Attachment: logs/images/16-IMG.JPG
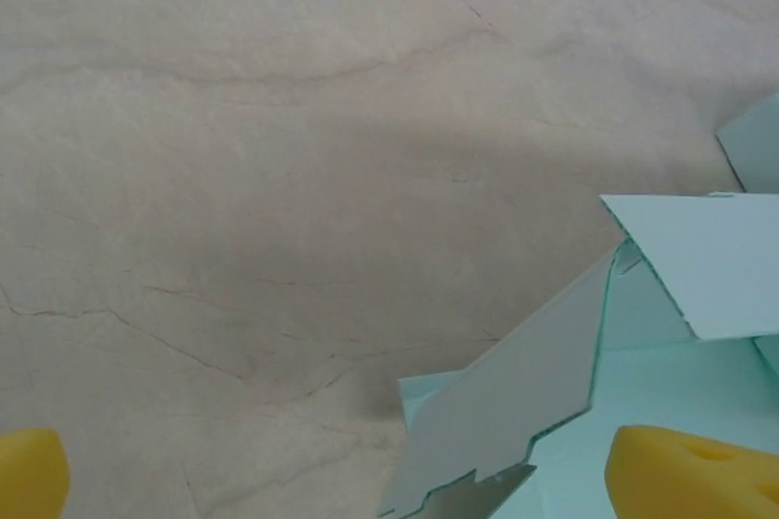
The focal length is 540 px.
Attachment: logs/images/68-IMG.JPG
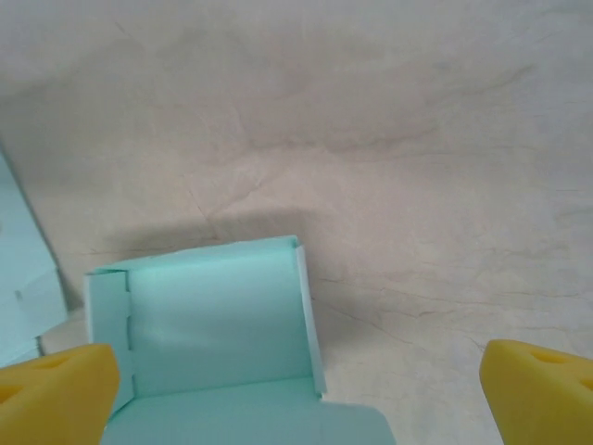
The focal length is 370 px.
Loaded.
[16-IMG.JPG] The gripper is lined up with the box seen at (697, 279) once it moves 2.9in right and 0.8in up.
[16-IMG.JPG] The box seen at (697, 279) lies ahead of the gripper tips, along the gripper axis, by 1.0in.
